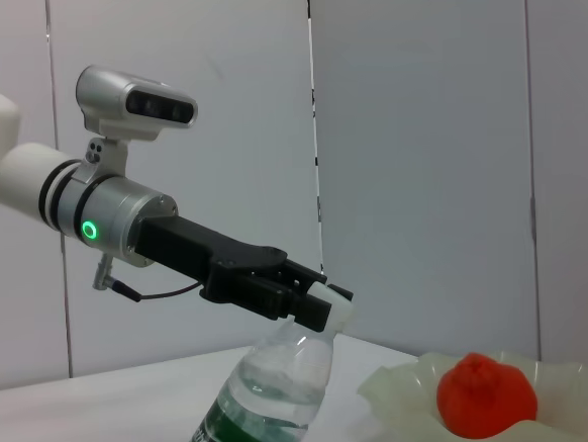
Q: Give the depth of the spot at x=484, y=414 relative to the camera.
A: 51.9 cm
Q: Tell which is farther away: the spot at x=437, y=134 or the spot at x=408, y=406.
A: the spot at x=437, y=134
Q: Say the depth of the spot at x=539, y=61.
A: 69.1 cm
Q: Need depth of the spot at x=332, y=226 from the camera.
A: 103.4 cm
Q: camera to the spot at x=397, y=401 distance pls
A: 56.3 cm
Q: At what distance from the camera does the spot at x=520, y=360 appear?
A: 60.9 cm
